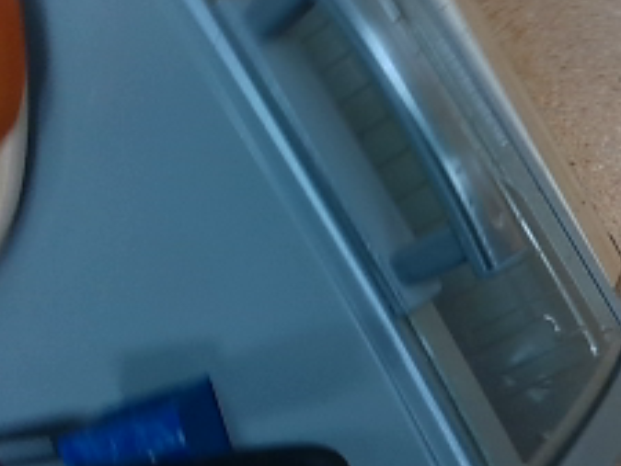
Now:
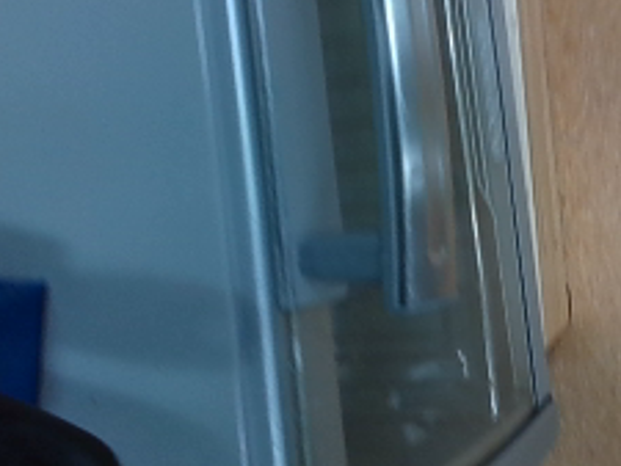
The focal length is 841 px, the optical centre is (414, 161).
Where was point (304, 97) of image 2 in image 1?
[343, 151]
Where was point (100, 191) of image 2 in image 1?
[217, 292]
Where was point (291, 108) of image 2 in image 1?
[337, 163]
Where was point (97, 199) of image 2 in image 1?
[218, 300]
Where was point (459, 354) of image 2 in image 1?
[545, 316]
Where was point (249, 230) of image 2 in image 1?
[347, 267]
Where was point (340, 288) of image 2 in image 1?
[435, 283]
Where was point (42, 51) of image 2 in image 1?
[124, 205]
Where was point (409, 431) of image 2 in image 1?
[534, 394]
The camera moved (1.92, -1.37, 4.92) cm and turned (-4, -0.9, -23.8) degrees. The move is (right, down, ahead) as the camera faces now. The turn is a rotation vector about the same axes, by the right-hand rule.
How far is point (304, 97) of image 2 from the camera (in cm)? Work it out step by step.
In image 1: (343, 151)
Lens distortion: small
Corrected for the turn = (343, 151) rotated by (4, 0.9, 23.8) degrees = (378, 69)
Parallax in x = 378 − 304 = 74 px
Pixels from centre = 378 − 414 = -36 px
Depth = (focal length × move right − pixels from centre × move ahead) / parallax = (841 × 1.92 − (-36) × 4.92) / 74 = (1614.72 − (-177.12)) / 74 = 1791.84 / 74 = 24.2 cm
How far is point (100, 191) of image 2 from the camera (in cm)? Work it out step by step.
In image 1: (217, 292)
Lens distortion: small
Corrected for the turn = (217, 292) rotated by (4, 0.9, 23.8) degrees = (208, 147)
Parallax in x = 208 − 100 = 108 px
Pixels from centre = 208 − 414 = -206 px
Depth = (focal length × move right − pixels from centre × move ahead) / parallax = (841 × 1.92 − (-206) × 4.92) / 108 = (1614.72 − (-1013.52)) / 108 = 2628.24 / 108 = 24.3 cm
